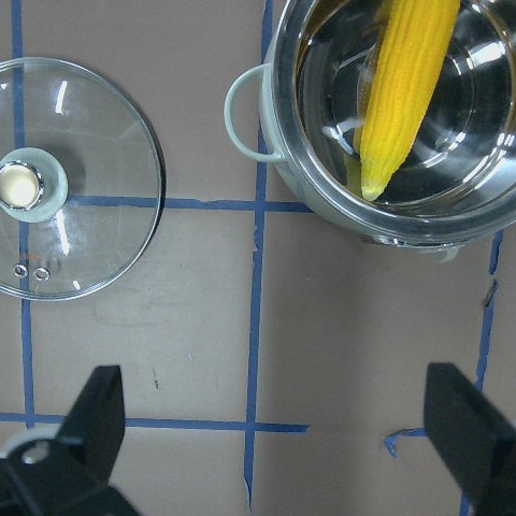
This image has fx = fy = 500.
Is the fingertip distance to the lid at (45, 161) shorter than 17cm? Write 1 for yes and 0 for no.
0
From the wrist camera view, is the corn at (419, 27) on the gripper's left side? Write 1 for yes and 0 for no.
0
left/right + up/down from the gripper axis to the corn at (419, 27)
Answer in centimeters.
right: 12cm; up: 16cm
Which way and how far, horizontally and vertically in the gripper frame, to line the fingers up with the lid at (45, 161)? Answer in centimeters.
left: 19cm; up: 6cm
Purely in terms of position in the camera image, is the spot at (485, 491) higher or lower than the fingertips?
lower
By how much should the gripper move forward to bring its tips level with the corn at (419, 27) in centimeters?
27cm
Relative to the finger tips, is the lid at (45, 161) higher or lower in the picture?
higher
